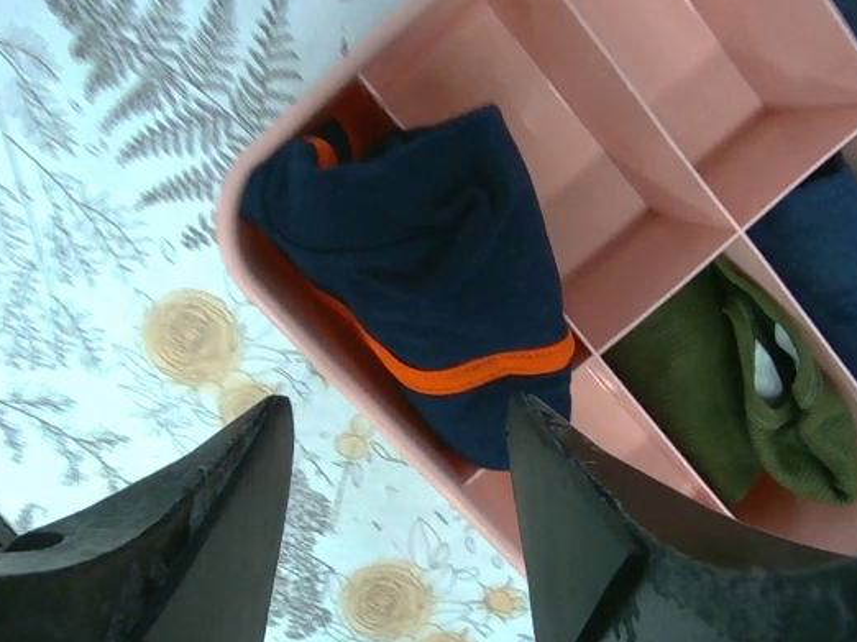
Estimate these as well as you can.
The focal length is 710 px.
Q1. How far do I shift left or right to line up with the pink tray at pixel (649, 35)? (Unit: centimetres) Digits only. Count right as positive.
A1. 9.6

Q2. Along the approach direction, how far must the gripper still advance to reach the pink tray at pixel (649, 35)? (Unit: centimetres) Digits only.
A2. 17.8

